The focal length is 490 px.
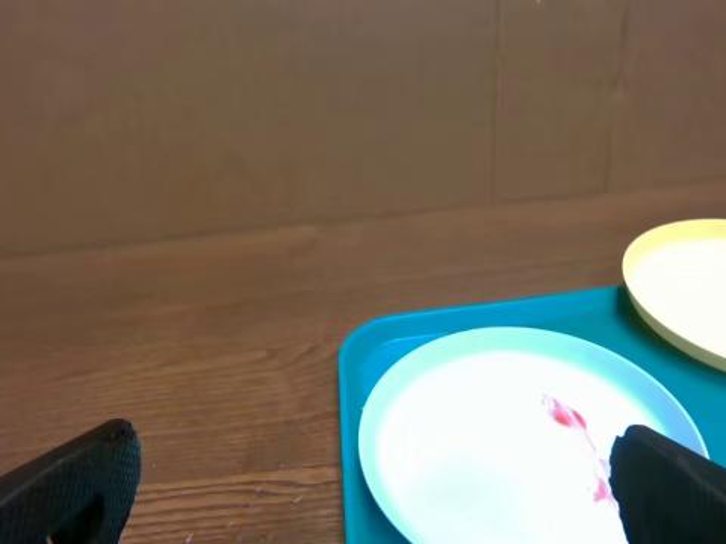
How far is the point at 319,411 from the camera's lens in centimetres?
33.6

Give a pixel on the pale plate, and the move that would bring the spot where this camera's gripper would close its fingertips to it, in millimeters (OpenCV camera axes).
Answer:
(496,440), offset (78, 67, 195)

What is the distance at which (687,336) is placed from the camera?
31.8 cm

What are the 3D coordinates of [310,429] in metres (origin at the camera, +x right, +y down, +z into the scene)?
(-0.034, 0.103, 0.322)

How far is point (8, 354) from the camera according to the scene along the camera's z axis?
44.0 centimetres

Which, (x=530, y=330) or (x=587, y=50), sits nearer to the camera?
(x=530, y=330)

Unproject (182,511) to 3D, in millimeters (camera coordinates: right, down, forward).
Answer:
(-103, 136, 280)

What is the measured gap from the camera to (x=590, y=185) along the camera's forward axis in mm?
616

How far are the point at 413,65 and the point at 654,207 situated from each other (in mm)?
317

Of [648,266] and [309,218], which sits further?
[309,218]

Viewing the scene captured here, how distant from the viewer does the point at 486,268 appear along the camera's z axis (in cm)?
47.5

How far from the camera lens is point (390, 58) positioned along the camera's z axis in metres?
0.54

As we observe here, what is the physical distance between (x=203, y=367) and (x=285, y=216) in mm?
275

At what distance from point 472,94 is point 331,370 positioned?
369 mm

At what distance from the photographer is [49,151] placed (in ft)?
1.90

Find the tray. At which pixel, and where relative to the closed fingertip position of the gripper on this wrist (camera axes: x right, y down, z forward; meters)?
(357, 355), offset (-0.006, 0.029, 0.276)

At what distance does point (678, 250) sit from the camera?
41.5 cm

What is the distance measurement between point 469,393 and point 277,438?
0.13 m

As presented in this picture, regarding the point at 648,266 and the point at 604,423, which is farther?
the point at 648,266
